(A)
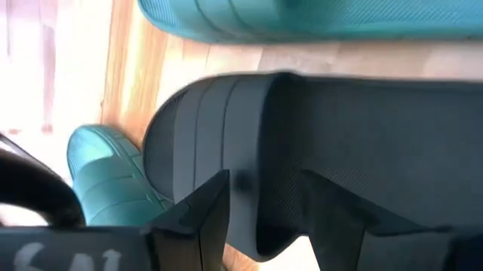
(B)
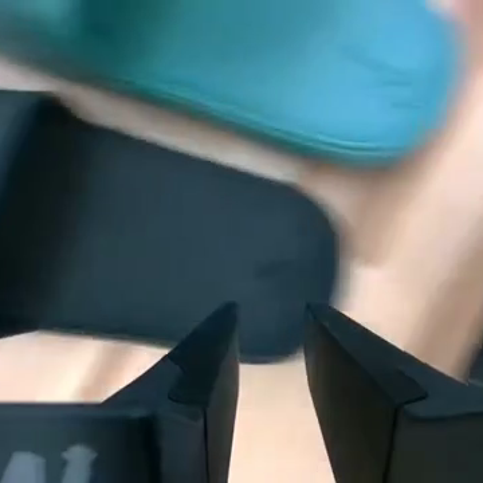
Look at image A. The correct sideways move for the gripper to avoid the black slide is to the left.
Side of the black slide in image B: left.
